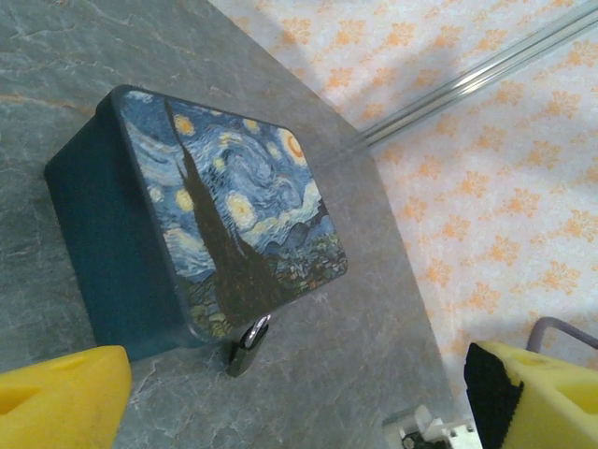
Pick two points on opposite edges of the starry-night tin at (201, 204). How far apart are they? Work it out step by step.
True span ≈ 18.0 cm
Edge pixels: (67, 247), (310, 171)
Span in the image = sqrt((310 - 67)^2 + (247 - 171)^2) = 255 px
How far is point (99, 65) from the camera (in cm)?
26.6
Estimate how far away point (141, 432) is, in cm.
19.1
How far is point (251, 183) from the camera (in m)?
0.228
